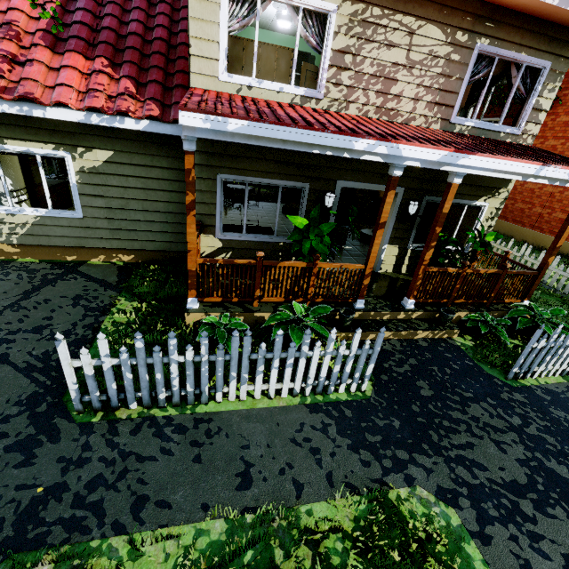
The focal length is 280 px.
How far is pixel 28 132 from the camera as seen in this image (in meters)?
5.68

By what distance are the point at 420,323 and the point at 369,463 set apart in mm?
3457

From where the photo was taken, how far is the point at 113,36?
19.4 ft

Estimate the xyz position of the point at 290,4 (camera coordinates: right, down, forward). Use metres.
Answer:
(0.10, -4.85, 4.93)

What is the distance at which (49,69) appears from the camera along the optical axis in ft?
17.7

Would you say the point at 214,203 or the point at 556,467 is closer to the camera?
the point at 556,467

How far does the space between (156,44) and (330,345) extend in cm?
718

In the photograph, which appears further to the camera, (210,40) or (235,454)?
(210,40)

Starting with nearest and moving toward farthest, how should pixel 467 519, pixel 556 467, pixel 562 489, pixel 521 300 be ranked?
1. pixel 467 519
2. pixel 562 489
3. pixel 556 467
4. pixel 521 300

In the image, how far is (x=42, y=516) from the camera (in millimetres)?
2658

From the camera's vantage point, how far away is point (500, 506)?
10.7 ft

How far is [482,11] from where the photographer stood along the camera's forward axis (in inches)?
215

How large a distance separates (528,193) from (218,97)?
55.8ft

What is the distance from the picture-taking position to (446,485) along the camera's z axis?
3.38 meters

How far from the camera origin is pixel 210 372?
443cm

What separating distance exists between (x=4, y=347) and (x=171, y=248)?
3.79 metres

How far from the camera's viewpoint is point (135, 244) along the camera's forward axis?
23.3 ft

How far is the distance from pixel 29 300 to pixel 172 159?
13.1 ft

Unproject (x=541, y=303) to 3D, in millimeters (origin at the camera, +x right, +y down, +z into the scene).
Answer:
(7492, 556, 8281)

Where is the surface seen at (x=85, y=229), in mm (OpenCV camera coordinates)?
(-4695, -1292, 6723)

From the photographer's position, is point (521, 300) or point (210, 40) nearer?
point (210, 40)

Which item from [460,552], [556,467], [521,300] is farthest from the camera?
[521,300]

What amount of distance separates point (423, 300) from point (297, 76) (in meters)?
8.34
